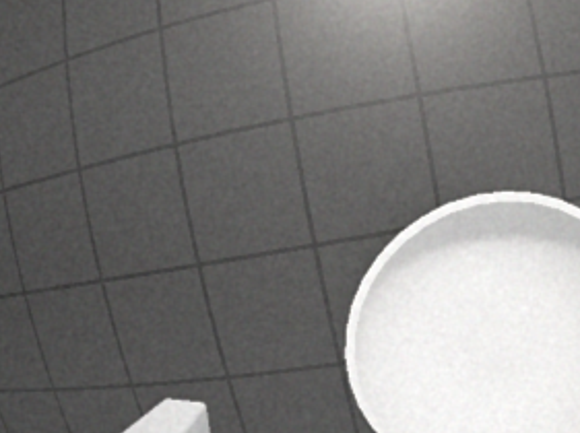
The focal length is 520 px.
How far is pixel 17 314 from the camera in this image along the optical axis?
0.825 ft

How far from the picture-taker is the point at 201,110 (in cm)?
21.7

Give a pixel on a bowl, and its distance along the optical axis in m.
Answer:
(498, 337), 0.197 m

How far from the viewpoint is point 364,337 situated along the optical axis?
187 mm

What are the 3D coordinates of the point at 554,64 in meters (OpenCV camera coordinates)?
(0.105, -0.063, 0.184)

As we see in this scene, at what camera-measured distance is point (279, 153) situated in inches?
8.35

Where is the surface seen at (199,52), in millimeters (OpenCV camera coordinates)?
(-41, -69, 215)

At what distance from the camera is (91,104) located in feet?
0.750

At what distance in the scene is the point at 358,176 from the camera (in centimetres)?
20.6

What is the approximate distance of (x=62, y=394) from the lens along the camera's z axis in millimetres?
251

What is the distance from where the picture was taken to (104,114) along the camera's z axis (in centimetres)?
22.8
